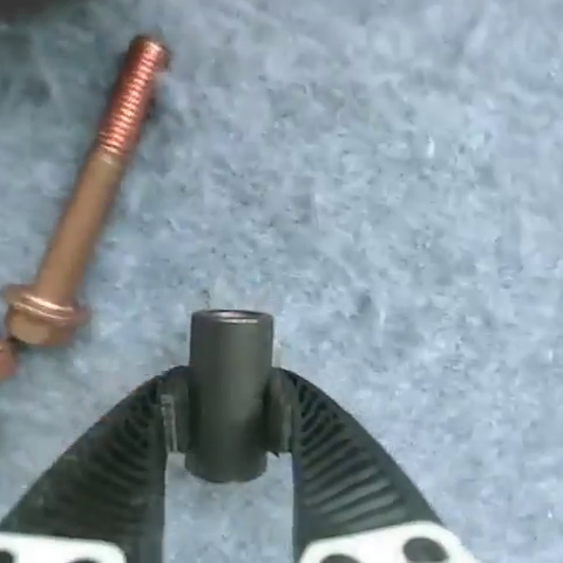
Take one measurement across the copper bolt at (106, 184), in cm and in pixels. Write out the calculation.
Actual size: about 6.2 cm
Edges: (25, 342), (152, 97)
Size in the image = sqrt((152 - 25)^2 + (342 - 97)^2) = 276 px
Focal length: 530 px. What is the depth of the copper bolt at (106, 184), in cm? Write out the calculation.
Depth = focal length * actual size / size in the image = 530 * 6.2 / 276 = 11.9 cm
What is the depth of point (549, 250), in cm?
13.5
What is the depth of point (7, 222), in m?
0.13
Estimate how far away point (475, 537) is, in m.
0.15
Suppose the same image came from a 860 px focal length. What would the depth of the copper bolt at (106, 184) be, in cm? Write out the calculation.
Depth = focal length * actual size / size in the image = 860 * 6.2 / 276 = 19.3 cm
